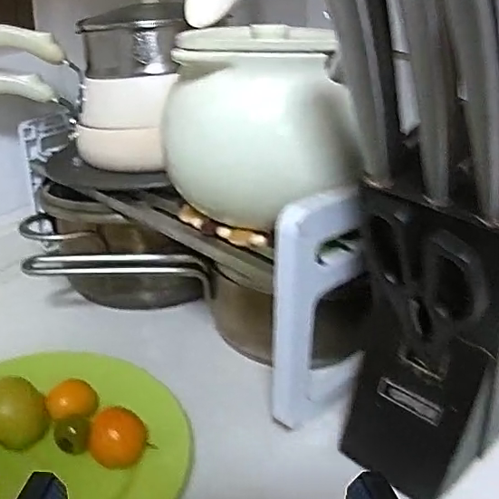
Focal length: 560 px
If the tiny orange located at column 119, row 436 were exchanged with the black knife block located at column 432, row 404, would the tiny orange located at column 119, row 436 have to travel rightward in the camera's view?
yes

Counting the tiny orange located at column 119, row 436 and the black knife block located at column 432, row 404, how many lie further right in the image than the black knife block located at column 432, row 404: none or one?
none

